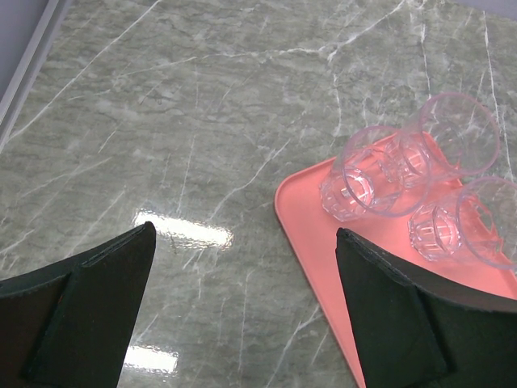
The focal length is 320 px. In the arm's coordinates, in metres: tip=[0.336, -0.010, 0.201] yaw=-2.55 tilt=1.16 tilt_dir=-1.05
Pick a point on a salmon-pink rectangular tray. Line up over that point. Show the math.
Salmon-pink rectangular tray: pixel (309, 228)
Going straight down, the gripper lands at: (224, 262)
Gap right in the image: about 0.091 m
Gap up in the image: about 0.037 m
Image right, in the arm's axes = (cos(yaw), sin(yaw)) = (cos(-2.55), sin(-2.55)) = (-0.830, -0.558)
Image up, in the arm's axes = (-sin(yaw), cos(yaw)) = (0.558, -0.830)
Move = gap right * image right + gap up * image up = 0.091 * (-0.830, -0.558) + 0.037 * (0.558, -0.830) = (-0.055, -0.081) m
New position = tip + move = (0.336, -0.010) + (-0.055, -0.081) = (0.281, -0.091) m
Distance to move = sqrt((-0.055)^2 + (-0.081)^2) = 0.098 m
Lined up before moving (within 0.02 m)? 0.098 >= 0.02, so no
